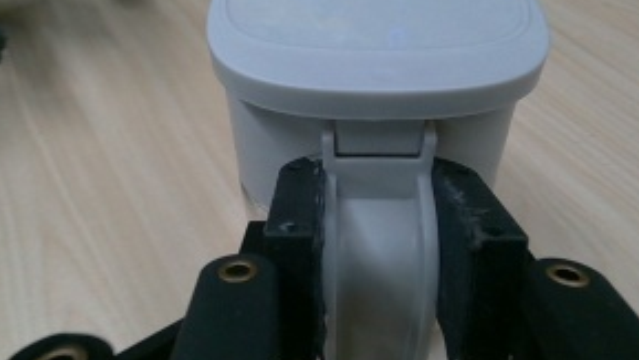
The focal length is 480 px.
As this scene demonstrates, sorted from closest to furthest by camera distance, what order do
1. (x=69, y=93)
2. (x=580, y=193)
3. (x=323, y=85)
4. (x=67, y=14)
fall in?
(x=323, y=85), (x=580, y=193), (x=69, y=93), (x=67, y=14)

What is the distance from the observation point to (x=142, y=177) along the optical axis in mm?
227

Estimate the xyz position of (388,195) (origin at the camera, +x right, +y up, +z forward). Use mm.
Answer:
(13, -3, 92)

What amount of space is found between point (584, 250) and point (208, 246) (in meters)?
0.155

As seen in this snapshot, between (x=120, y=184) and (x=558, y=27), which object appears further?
(x=558, y=27)

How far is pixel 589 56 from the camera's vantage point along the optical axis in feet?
0.894

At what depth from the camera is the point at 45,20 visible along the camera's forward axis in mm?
311

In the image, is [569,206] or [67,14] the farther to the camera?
[67,14]

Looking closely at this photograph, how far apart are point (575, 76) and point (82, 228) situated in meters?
0.263

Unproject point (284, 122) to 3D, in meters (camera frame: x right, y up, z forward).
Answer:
(-0.007, 0.011, 0.092)

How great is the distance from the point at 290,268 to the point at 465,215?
0.028 meters

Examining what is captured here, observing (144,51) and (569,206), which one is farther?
(144,51)

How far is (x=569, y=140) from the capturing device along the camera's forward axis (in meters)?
0.234

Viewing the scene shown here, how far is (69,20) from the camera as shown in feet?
1.017

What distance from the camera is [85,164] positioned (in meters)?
0.234

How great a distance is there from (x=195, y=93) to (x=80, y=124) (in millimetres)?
61

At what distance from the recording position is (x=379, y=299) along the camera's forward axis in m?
0.088

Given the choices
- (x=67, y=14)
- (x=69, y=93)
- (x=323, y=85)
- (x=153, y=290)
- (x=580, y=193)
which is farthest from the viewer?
(x=67, y=14)

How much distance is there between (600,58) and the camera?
0.890 ft

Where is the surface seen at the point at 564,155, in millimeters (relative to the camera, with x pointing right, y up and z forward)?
(117, 12, 227)

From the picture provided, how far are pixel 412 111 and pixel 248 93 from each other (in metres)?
0.028

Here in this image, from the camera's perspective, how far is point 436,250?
0.280ft

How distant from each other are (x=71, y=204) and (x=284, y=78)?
0.178m
